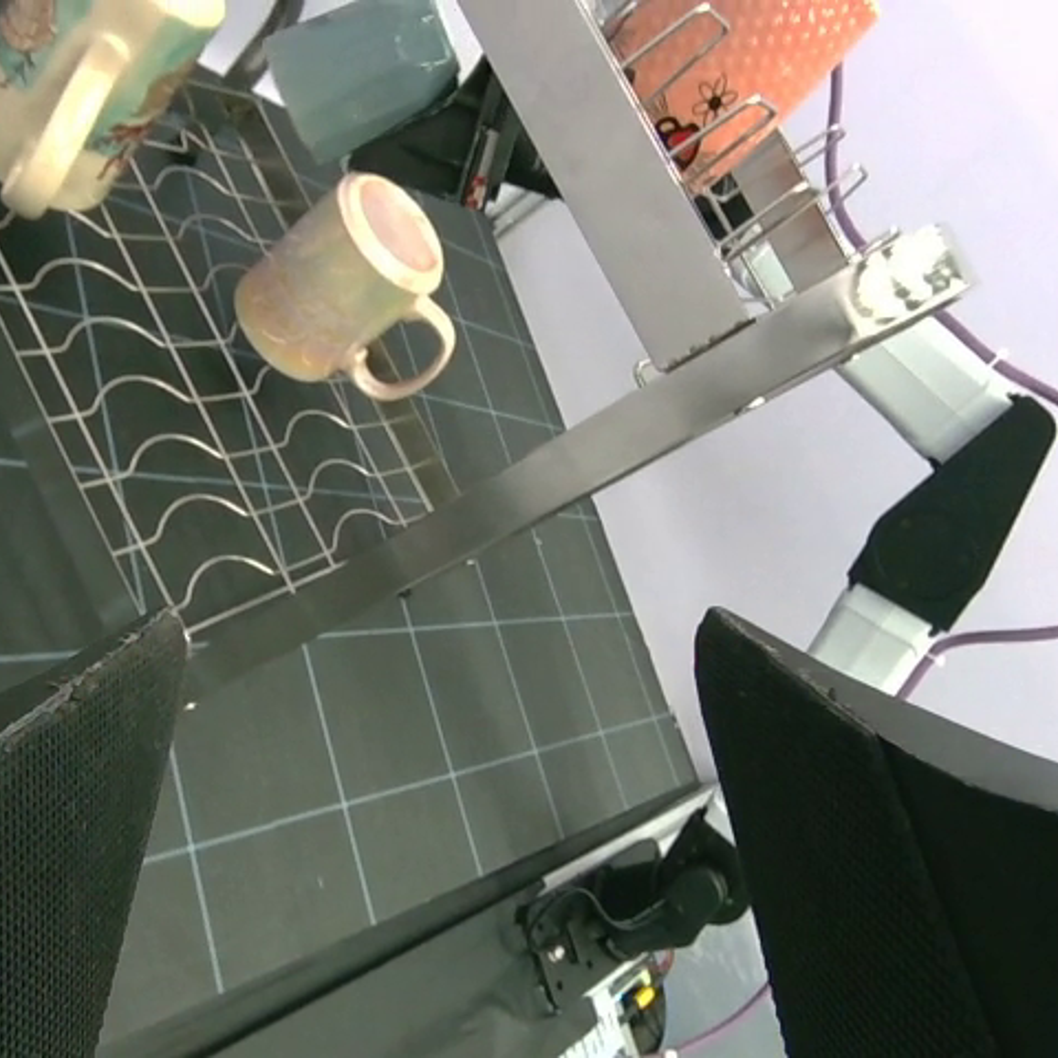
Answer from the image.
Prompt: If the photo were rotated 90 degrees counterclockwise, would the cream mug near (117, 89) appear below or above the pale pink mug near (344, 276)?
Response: below

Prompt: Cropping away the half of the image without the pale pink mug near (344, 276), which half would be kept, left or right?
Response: left

